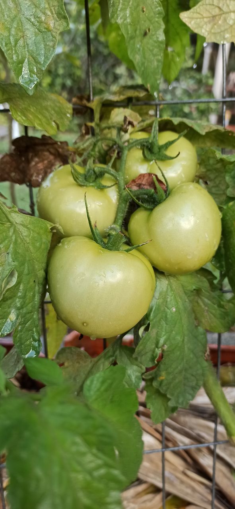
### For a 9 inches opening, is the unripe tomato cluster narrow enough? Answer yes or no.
Yes.

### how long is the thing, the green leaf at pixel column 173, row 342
3.9 inches.

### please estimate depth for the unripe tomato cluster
12.6 inches.

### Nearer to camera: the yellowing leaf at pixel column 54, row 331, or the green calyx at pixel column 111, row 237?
The green calyx.

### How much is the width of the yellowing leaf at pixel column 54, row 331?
0.7 inches.

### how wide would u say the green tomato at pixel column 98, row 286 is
2.6 inches.

